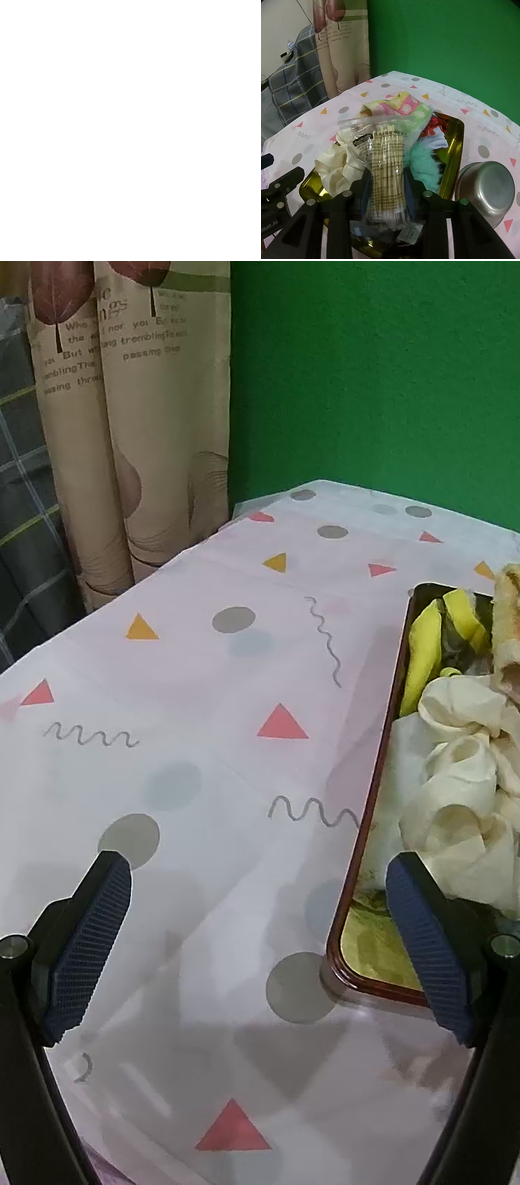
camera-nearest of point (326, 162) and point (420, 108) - Point (326, 162).
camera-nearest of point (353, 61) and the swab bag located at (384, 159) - The swab bag located at (384, 159).
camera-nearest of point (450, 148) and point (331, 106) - Point (450, 148).
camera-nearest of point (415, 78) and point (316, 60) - Point (415, 78).
